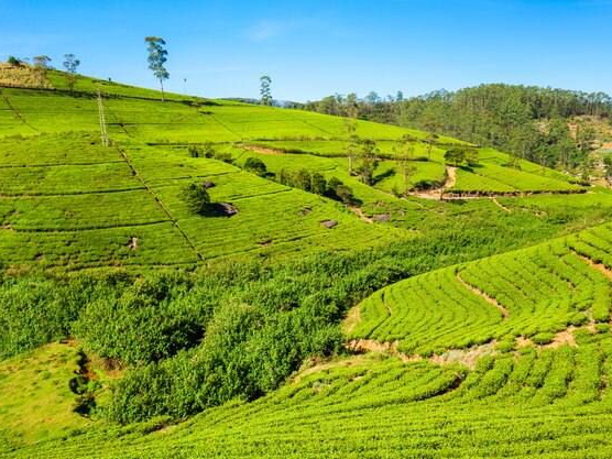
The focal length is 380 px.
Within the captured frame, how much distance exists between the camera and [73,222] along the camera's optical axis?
2310 inches

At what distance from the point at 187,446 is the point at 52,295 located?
110ft

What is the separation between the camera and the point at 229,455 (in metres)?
19.2

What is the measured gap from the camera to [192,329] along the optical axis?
39.9 meters

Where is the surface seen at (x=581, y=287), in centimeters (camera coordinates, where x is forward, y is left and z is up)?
(3313, -2424, -514)

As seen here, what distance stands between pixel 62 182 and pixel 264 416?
62.1 m

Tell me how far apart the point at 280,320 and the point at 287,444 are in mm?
18653

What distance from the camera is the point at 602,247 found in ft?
121

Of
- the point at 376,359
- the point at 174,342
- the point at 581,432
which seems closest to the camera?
the point at 581,432

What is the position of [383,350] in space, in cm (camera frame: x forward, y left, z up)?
(3307, -676, -1053)

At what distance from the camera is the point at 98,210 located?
6214cm

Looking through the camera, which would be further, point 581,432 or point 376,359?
point 376,359

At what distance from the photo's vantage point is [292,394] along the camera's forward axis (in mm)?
27503

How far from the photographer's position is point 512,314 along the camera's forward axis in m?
34.2

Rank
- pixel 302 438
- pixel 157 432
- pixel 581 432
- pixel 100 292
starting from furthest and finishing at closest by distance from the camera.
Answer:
pixel 100 292 > pixel 157 432 > pixel 302 438 > pixel 581 432

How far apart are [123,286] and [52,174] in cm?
3485

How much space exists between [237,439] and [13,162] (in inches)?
2930

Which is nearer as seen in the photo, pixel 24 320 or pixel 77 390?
pixel 77 390

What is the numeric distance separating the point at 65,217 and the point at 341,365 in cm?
5069

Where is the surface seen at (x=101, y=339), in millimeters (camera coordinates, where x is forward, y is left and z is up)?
(37451, 19800, -10699)

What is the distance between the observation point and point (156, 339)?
37.0 metres

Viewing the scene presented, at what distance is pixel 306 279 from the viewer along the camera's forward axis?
4938 cm
